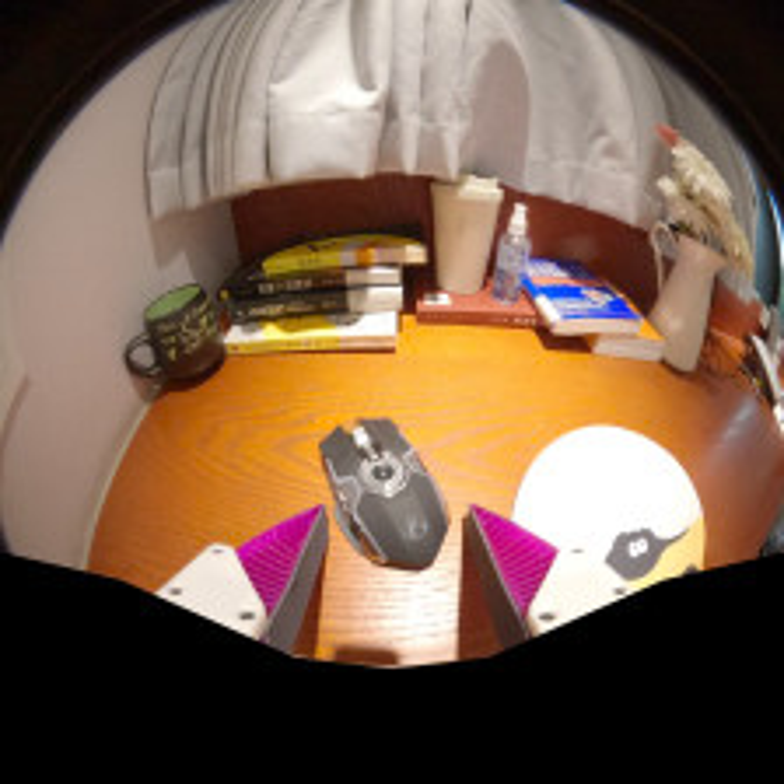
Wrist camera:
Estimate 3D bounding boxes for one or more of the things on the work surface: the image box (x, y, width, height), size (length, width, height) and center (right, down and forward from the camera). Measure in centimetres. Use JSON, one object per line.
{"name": "black computer mouse", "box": [318, 420, 130, 150], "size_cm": [11.3, 6.3, 3.8], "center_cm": [-0.9, 6.8, 19.8]}

